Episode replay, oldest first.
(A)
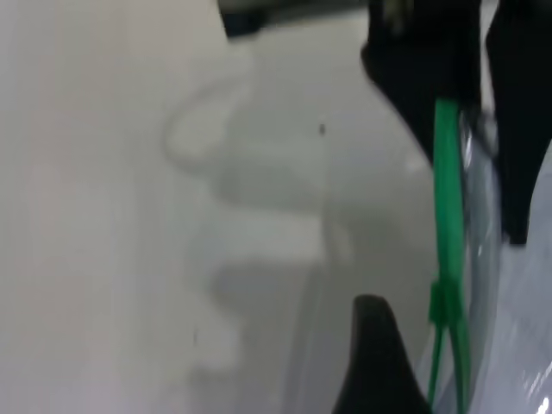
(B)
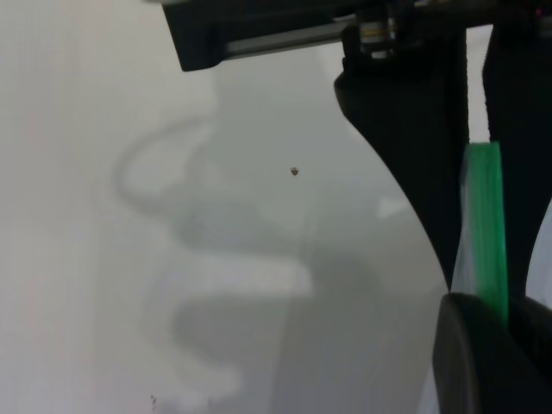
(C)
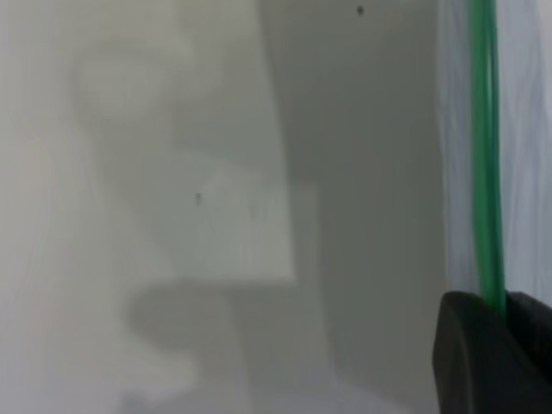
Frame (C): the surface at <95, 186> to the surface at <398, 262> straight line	17.0 centimetres.
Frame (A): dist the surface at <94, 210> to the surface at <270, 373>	14.4 centimetres.
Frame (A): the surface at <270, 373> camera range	31.0 centimetres.
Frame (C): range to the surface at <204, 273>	28.3 centimetres.
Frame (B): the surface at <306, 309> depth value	29.2 centimetres.
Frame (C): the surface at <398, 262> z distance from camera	29.7 centimetres.
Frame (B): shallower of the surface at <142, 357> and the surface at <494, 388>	The surface at <494, 388>.
